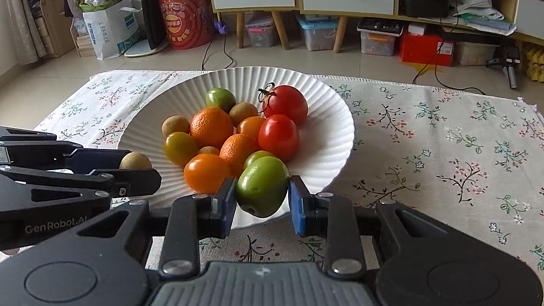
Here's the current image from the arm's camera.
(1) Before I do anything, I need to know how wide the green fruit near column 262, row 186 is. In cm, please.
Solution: 2.3 cm
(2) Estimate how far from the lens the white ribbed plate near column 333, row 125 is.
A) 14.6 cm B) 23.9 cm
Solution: B
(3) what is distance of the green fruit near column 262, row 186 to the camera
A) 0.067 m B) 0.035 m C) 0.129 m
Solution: C
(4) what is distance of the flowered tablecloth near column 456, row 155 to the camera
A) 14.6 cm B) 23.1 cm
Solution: B
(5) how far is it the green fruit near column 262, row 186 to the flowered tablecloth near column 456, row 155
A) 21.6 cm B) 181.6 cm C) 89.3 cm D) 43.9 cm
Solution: A
